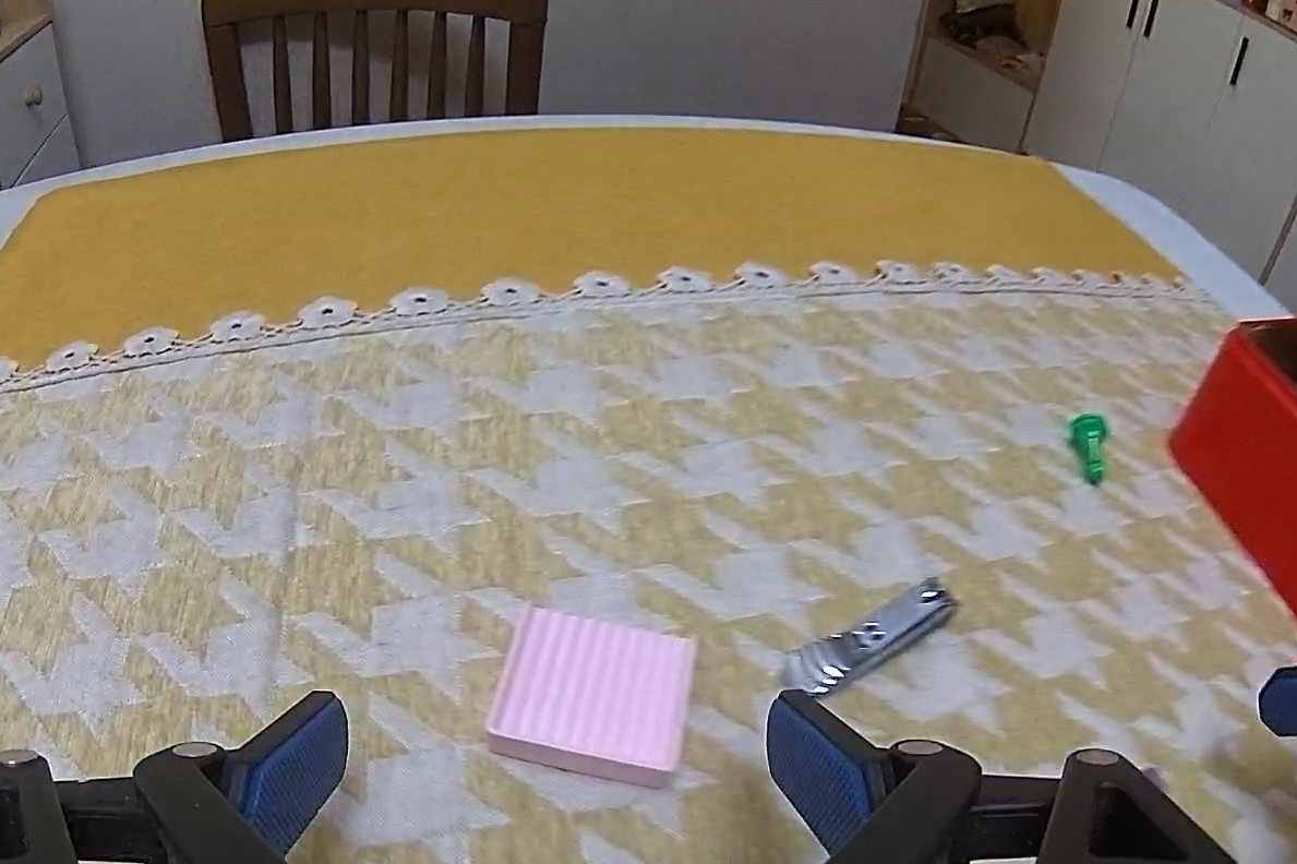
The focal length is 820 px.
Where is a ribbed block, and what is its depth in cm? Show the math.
Pixel: (588, 695)
Edges: (501, 678), (684, 716)
Apparent span = √((684 − 501)² + (716 − 678)²) = 187 px
Actual span ≈ 4.3 cm
Depth = focal length × actual span / apparent span = 820 × 4.3 / 187 = 18.9 cm
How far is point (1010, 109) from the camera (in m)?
2.205
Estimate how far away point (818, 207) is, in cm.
38.1
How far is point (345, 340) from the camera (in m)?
0.282
